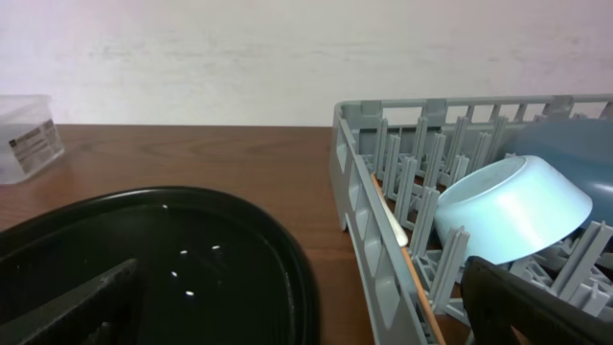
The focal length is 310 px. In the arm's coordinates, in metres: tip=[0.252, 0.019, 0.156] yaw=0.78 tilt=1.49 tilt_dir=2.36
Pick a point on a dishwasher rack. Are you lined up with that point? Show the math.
Dishwasher rack: at (356, 207)
Where the gripper would land if it went straight down: below the image
Offset right in the image ≈ 0.045 m
Offset up in the image ≈ 0.173 m
Image right, in the arm's axes = (cos(yaw), sin(yaw)) = (cos(0.78), sin(0.78)) = (0.711, 0.703)
Image up, in the arm's axes = (-sin(yaw), cos(yaw)) = (-0.703, 0.711)
Move = offset right × image right + offset up × image up = 0.045 × (0.711, 0.703) + 0.173 × (-0.703, 0.711) = (-0.090, 0.155) m
New position = tip + move = (0.252, 0.019) + (-0.090, 0.155) = (0.162, 0.174) m
Distance to move = √((-0.090)² + 0.155²) = 0.179 m
Lined up (within 0.02 m)? 0.179 ≥ 0.02, so no
